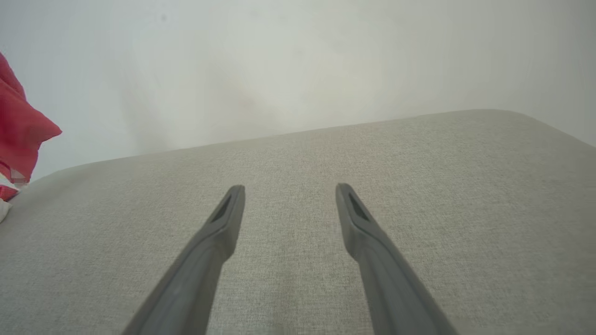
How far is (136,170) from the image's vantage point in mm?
389

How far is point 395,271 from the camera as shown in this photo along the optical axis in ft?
0.22

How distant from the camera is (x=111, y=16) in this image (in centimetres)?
48.6

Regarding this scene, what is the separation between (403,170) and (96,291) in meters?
0.34

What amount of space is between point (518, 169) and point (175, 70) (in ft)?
2.20

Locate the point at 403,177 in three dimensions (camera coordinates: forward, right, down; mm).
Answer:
(254, 116, -10)

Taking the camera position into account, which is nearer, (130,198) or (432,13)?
(130,198)

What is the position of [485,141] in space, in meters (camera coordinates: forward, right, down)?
(0.295, 0.247, -0.059)

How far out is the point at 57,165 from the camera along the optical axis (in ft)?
2.38

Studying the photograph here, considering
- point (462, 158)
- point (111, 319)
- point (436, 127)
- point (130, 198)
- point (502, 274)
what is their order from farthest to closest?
1. point (436, 127)
2. point (130, 198)
3. point (462, 158)
4. point (111, 319)
5. point (502, 274)

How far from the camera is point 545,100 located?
51.4 centimetres

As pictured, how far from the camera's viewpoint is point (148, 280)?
20.0 centimetres

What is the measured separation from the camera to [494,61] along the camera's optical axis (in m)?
0.48

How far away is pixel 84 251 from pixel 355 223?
1.007ft

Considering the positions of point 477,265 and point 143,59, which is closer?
point 477,265

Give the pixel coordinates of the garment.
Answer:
[18, 135]

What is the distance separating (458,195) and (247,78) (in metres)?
0.51

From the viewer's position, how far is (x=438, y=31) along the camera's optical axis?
466 millimetres
